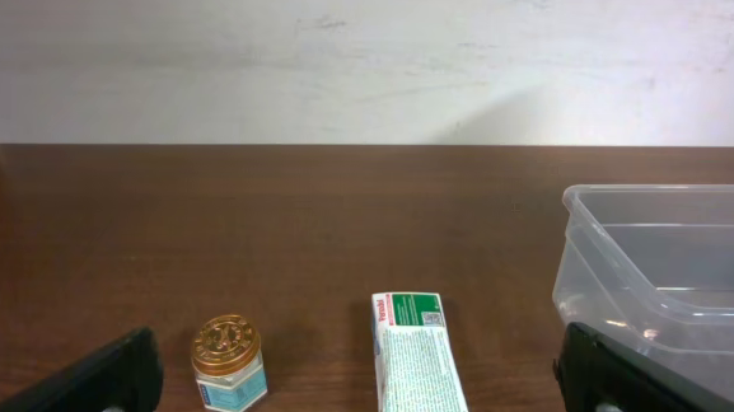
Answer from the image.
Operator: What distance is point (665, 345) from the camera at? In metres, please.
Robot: 0.226 m.
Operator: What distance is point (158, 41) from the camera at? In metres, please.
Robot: 0.556 m.
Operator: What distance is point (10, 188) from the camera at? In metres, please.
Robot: 0.509 m.
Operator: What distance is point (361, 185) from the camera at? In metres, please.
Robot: 0.522 m.
